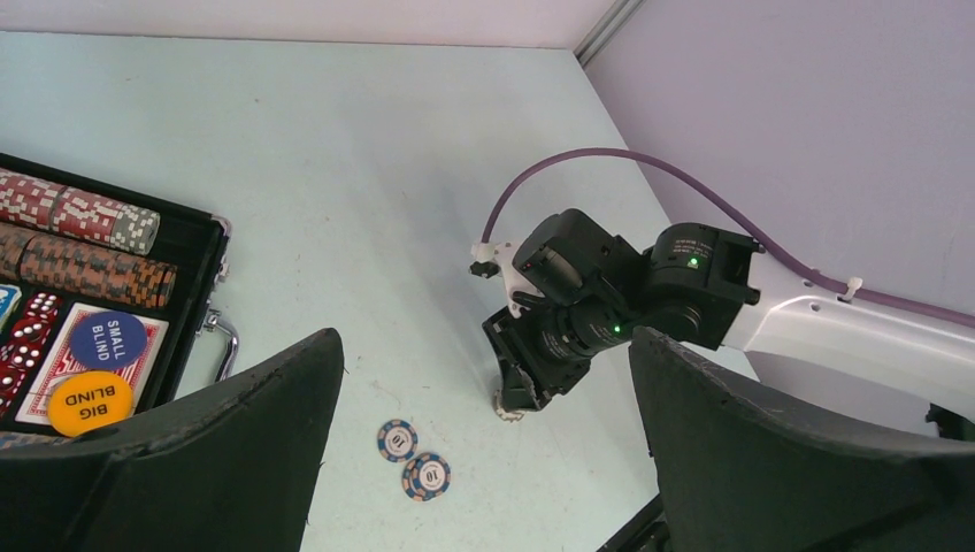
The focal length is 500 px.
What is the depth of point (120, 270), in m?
0.385
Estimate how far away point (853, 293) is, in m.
0.322
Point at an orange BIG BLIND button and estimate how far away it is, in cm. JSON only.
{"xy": [90, 405], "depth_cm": 35.7}
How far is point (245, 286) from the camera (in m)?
0.474
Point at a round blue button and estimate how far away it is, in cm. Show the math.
Position in the image: (106, 342)
Opposite edges: (108, 311), (108, 369)
Size in pixels = 369 - 311 = 58 px
Real size ≈ 4.6 cm
Distance from the camera = focal length × real size / size in pixels = 500 × 4.6 / 58 = 39.7 cm
